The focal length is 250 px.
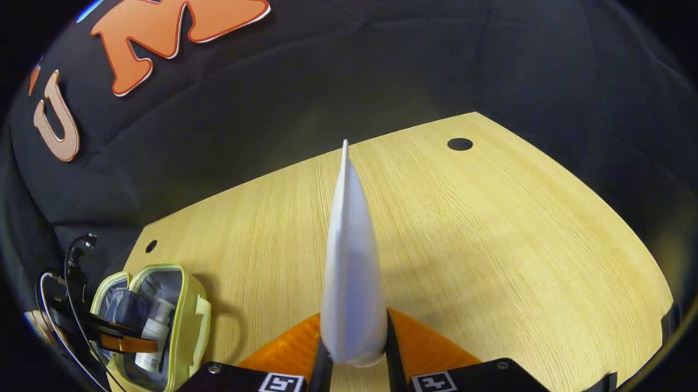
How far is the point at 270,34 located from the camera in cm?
34.0

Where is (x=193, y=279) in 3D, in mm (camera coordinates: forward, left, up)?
(335, 265, -156)

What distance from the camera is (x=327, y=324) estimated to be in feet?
0.31

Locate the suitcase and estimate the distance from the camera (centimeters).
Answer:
(194, 322), 27.1 centimeters

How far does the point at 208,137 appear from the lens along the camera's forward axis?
1.564 ft

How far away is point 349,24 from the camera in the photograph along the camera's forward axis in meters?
0.36

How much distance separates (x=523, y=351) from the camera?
168 mm

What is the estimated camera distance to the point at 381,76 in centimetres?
47.5

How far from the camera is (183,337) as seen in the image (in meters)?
0.23

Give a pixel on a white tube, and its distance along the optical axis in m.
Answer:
(352, 268), 0.101 m

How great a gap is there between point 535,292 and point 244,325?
41.5cm

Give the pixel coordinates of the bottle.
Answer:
[153,337]

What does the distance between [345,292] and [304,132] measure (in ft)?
1.68

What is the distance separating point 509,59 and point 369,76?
0.40 metres

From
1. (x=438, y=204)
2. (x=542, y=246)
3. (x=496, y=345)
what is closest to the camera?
(x=496, y=345)

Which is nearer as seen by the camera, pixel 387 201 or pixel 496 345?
pixel 496 345

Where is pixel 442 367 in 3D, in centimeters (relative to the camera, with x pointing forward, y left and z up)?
(6.8, -3.6, -7.5)

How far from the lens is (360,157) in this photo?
22.05 inches

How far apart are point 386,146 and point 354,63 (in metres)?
0.23

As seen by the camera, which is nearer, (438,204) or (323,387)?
(323,387)
